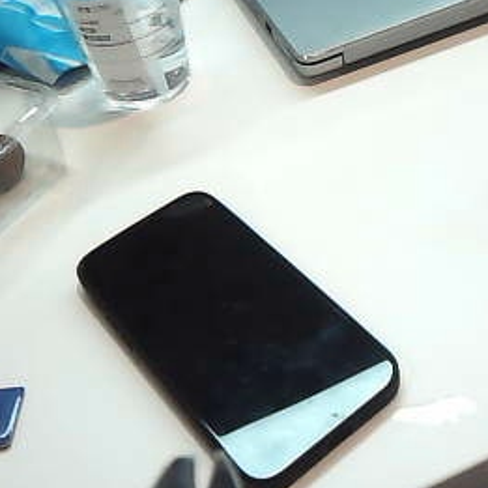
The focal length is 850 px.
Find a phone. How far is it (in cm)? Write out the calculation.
Pixel: (273, 373)
Edges: (164, 392), (300, 272)
Apparent span = sqrt((300 - 164)^2 + (392 - 272)^2) = 181 px
Actual span ≈ 8.2 cm
Depth = focal length * actual span / apparent span = 850 * 8.2 / 181 = 38.5 cm
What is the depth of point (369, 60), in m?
0.538
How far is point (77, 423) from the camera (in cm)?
36.8
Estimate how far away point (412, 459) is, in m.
0.330
